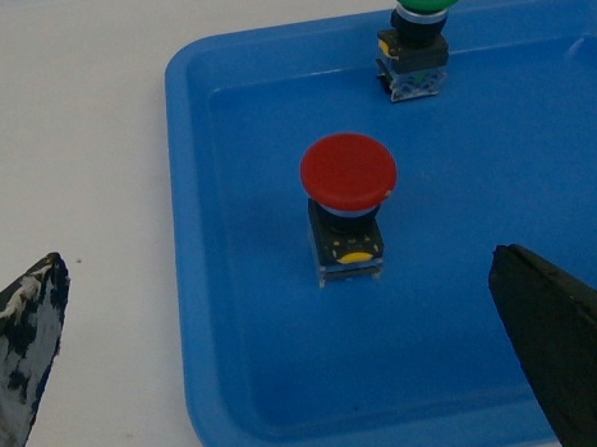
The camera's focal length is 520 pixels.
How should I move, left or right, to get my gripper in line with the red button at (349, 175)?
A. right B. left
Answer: A.
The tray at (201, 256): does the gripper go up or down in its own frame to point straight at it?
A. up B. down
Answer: B.
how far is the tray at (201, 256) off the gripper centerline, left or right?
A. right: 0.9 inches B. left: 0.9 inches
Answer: B.
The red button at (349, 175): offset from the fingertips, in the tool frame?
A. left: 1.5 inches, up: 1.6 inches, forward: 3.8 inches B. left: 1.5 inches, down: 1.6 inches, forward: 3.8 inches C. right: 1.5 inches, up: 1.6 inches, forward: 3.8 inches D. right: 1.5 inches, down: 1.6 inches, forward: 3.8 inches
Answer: D.
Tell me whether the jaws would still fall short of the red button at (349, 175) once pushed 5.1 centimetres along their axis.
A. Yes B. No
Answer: A.
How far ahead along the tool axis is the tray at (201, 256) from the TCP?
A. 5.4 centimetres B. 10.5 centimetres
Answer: B.
